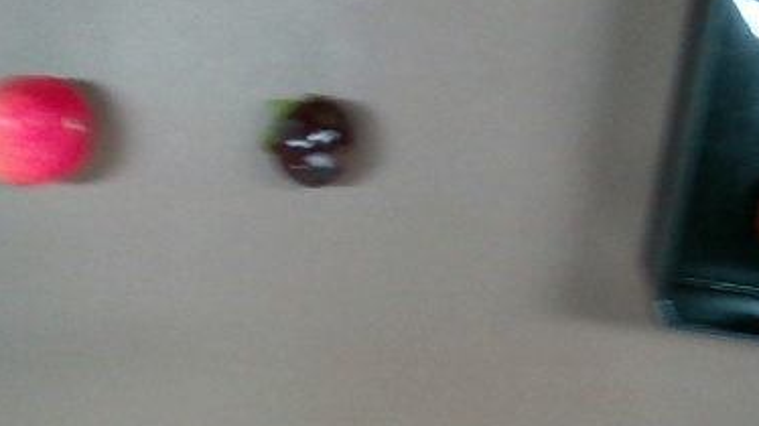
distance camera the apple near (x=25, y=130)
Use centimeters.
50.8 centimetres
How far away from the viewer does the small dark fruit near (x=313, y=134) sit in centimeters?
51.4 centimetres
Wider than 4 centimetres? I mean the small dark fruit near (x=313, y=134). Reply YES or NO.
YES
